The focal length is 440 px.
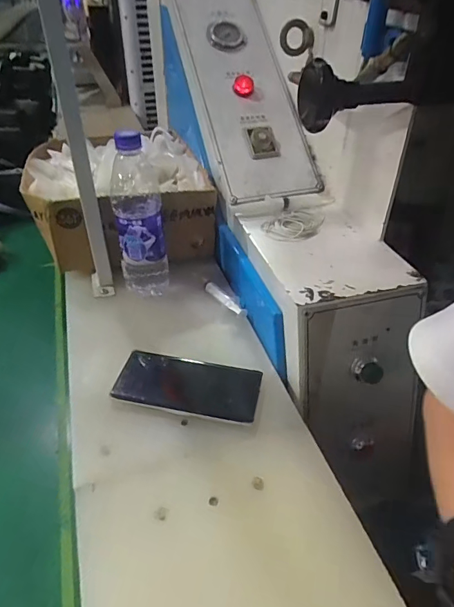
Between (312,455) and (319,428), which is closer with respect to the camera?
(312,455)

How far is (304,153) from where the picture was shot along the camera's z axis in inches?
27.64

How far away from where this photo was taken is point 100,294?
2.088ft

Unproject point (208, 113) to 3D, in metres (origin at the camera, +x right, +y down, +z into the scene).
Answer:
(-0.030, -0.307, 0.705)

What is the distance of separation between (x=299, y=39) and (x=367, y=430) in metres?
0.556

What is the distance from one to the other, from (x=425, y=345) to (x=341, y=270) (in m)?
0.235

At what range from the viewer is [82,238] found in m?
0.643

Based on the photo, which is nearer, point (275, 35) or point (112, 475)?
point (112, 475)

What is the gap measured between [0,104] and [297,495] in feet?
4.673

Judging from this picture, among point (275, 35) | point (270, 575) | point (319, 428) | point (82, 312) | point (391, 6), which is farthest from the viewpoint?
point (275, 35)

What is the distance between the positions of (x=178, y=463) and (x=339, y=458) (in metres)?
0.224

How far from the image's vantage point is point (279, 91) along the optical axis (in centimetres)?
74.2

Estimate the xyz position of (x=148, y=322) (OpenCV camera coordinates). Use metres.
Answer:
(-0.103, 0.025, 0.576)

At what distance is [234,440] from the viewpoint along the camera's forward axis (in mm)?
446

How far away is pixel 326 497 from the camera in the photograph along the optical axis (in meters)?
0.406

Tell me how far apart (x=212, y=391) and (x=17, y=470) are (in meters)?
0.223

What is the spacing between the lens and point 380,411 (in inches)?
21.06

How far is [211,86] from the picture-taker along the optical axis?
723 millimetres

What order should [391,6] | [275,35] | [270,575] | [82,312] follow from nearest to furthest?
[270,575] < [391,6] < [82,312] < [275,35]

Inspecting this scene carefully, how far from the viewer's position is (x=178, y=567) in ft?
1.246

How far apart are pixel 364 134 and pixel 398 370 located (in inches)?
11.41

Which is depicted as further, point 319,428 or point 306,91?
point 319,428

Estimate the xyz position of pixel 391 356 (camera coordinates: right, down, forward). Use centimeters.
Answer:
(19.4, 6.2, 51.8)
